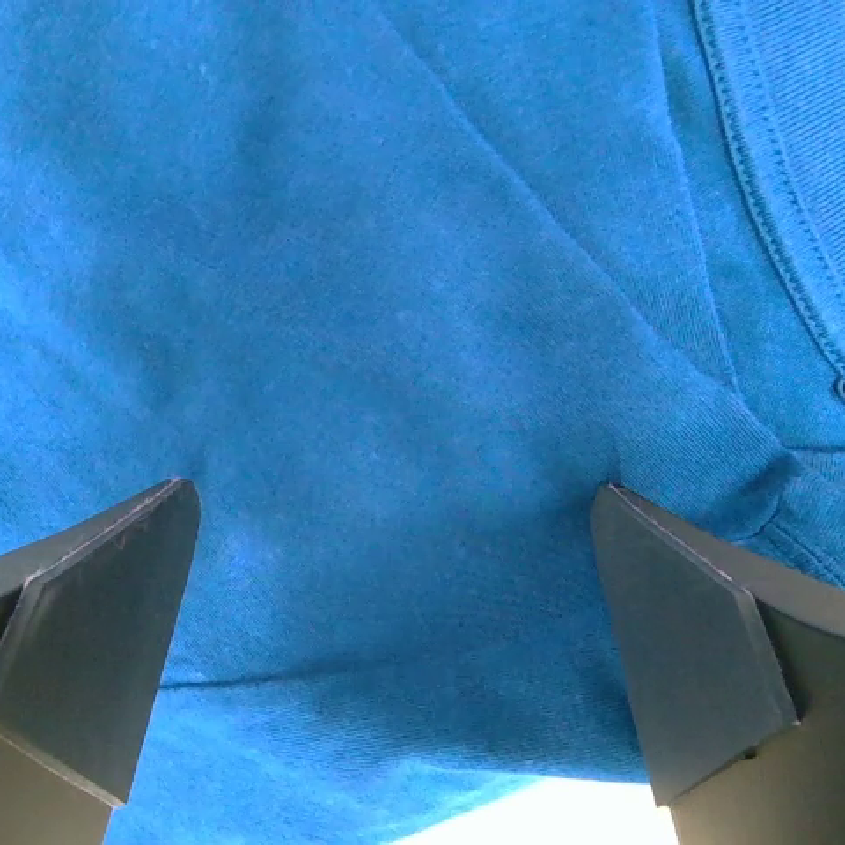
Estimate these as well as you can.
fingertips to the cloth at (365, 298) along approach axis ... 3 cm.
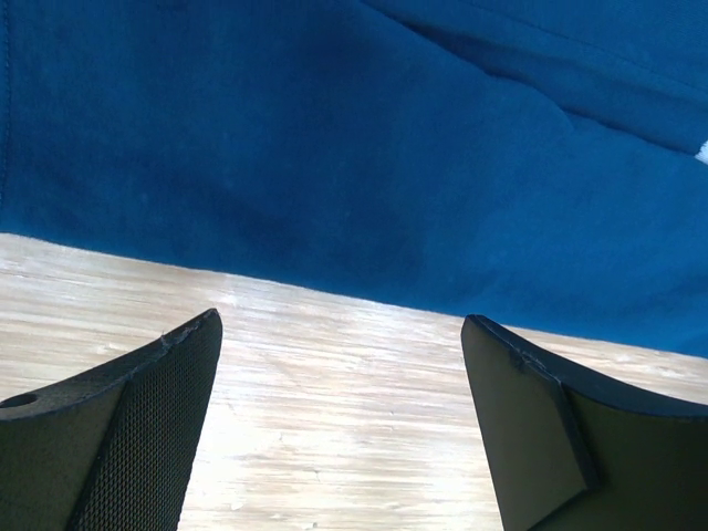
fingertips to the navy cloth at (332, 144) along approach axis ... 5 cm.
